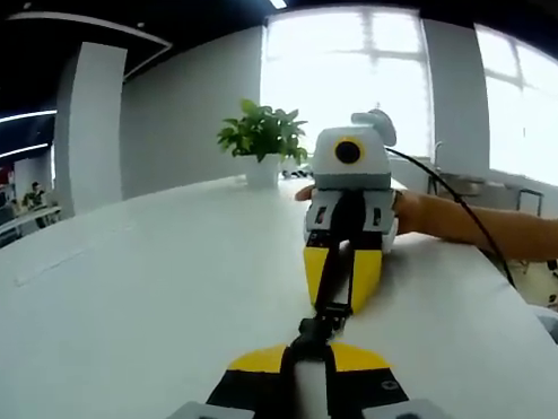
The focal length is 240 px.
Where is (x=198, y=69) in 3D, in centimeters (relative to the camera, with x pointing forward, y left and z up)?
(231.5, 95.4, 162.6)

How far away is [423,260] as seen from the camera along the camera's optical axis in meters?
0.216

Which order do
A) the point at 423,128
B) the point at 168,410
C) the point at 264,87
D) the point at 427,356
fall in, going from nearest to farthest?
the point at 168,410 → the point at 427,356 → the point at 423,128 → the point at 264,87

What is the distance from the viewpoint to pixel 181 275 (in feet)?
0.700

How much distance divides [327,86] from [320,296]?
7.815ft

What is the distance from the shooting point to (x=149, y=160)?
2680 millimetres

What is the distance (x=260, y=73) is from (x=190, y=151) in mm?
1121

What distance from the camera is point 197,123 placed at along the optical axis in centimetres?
242.5

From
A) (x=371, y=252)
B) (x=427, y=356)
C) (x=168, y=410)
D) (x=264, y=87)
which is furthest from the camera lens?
(x=264, y=87)

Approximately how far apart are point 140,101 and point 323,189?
334.7 centimetres

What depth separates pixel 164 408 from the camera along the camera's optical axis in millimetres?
72

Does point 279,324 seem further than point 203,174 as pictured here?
No

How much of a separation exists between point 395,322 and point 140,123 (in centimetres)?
336.8

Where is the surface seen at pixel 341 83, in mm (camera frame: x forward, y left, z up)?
(2066, -580, 1259)

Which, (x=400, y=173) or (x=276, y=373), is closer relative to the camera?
(x=276, y=373)

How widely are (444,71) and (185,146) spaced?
9.226 feet

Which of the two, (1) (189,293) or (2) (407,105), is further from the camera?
(2) (407,105)

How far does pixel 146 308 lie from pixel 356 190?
0.218m

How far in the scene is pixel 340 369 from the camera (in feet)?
0.241

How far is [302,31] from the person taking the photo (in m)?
2.043

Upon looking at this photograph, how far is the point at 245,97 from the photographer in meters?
2.241

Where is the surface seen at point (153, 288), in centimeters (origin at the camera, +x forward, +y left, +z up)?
(18.6, 11.5, -6.7)

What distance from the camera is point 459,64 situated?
1.518 metres
